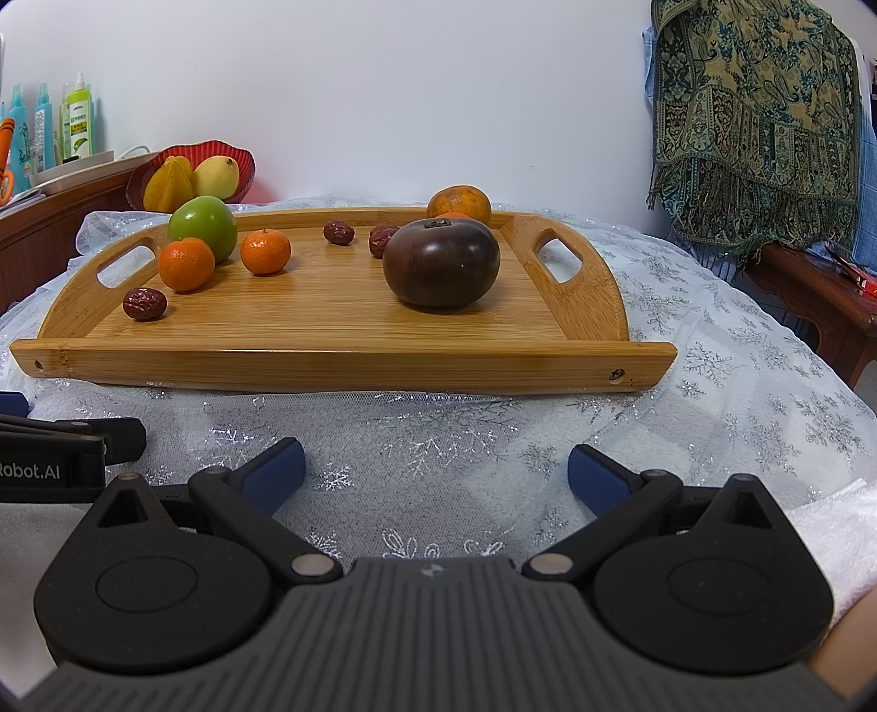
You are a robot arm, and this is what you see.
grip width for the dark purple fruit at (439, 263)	63 millimeters
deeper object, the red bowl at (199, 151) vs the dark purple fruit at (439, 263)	the red bowl
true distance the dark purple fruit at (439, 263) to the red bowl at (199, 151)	625 millimeters
